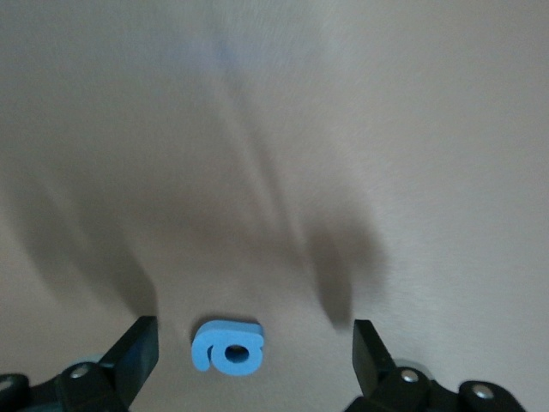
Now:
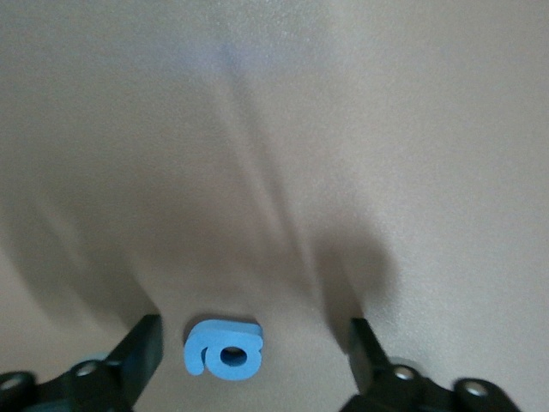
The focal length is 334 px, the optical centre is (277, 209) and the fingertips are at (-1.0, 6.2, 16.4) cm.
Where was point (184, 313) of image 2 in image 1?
[191, 314]
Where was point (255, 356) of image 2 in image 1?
[256, 354]
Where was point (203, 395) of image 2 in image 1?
[209, 389]
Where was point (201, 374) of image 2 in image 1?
[207, 370]
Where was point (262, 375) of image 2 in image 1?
[263, 371]
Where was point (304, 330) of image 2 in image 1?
[301, 329]
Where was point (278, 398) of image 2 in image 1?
[278, 392]
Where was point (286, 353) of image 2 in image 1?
[286, 350]
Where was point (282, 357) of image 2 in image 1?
[282, 354]
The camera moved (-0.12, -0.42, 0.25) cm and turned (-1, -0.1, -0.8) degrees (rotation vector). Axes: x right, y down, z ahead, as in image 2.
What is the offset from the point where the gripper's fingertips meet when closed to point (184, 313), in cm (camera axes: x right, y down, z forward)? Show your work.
In image 1: (191, 314)
Lens distortion: small
Corrected for the turn = (191, 314) rotated by (1, 0.1, 0.8) degrees = (191, 306)
Disparity in x = 191 − 184 = 7 px, too small to triangulate
Estimated depth ≈ 14.5 cm
Right of the camera = (x − centre x) × depth / focal length = (184 − 277) × 14.5 / 334 = -4.0 cm
Down from the camera = (y − centre y) × depth / focal length = (313 − 209) × 14.5 / 334 = 4.5 cm
Offset = (right, down, depth) − fingertips = (-4.0, 4.5, 14.5) − (-1.0, 6.2, 16.4) = (-3.0, -1.7, -1.9) cm
Is that point where the fingertips would close? no
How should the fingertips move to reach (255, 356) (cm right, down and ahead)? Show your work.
In image 1: (256, 354)
Lens distortion: small, but the parallax is too slight for a reliable depth
Estimated depth ≈ 14.1 cm
Right of the camera = (x − centre x) × depth / focal length = (255 − 277) × 14.1 / 334 = -0.9 cm
Down from the camera = (y − centre y) × depth / focal length = (356 − 209) × 14.1 / 334 = 6.2 cm
Offset = (right, down, depth) − fingertips = (-0.9, 6.2, 14.1) − (-1.0, 6.2, 16.4) = (0.1, 0.0, -2.3) cm
Is that point where the fingertips would close? yes
